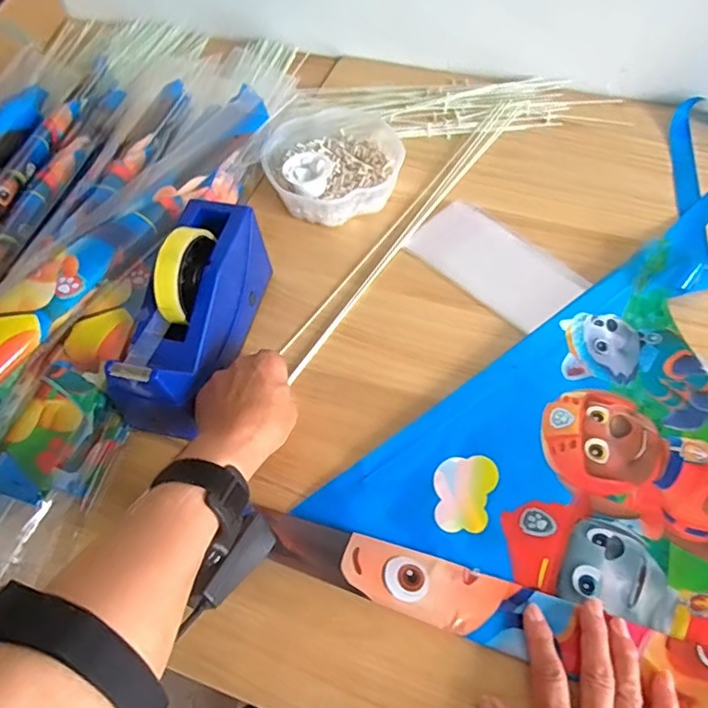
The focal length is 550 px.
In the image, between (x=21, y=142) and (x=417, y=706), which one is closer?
(x=417, y=706)

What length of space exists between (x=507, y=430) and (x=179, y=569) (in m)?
0.289

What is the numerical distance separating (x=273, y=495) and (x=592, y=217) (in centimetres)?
45.6

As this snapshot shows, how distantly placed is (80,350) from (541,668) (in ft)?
1.391

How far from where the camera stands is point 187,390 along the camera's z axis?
44.1 centimetres

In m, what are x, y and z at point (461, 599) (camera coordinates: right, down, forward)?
(0.078, 0.178, 0.401)

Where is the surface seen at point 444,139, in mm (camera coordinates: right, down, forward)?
(113, -269, 693)

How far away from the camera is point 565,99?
72.2cm

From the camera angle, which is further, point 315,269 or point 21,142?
point 21,142

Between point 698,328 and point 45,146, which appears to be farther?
point 45,146

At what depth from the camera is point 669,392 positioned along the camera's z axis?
489 millimetres

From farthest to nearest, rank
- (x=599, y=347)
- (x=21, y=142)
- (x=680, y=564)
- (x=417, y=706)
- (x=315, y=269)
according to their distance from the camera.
(x=21, y=142) > (x=315, y=269) > (x=599, y=347) > (x=680, y=564) > (x=417, y=706)

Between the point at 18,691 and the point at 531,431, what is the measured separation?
38.9 centimetres

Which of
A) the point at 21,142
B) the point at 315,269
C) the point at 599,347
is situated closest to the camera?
the point at 599,347

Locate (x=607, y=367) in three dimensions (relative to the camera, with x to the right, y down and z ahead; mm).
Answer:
(232, 12, 506)

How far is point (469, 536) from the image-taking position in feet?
1.415

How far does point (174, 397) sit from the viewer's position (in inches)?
16.86

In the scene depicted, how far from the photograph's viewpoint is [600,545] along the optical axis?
42.5 centimetres

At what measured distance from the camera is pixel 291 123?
676mm

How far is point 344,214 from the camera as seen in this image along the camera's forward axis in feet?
2.028

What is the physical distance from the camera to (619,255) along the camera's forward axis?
570mm

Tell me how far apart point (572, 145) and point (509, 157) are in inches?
3.35

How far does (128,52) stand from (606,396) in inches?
32.52
